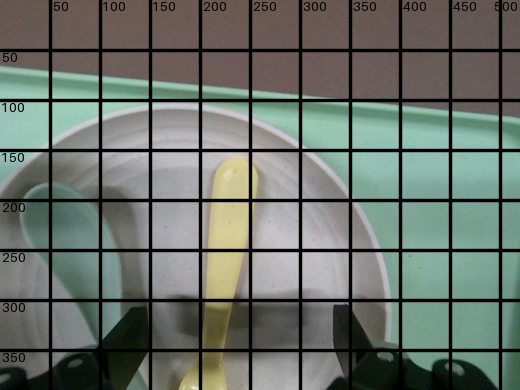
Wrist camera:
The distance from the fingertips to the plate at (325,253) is 5.4 centimeters.
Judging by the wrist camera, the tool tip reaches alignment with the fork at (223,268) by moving up.
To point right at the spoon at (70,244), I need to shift 7.9 centimeters to the left and 3.9 centimeters up.
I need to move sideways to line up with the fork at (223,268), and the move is 0.8 centimeters to the left.
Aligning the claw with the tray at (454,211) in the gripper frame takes 11.6 centimeters to the right and 5.0 centimeters up.
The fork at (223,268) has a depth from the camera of 15.6 centimeters.
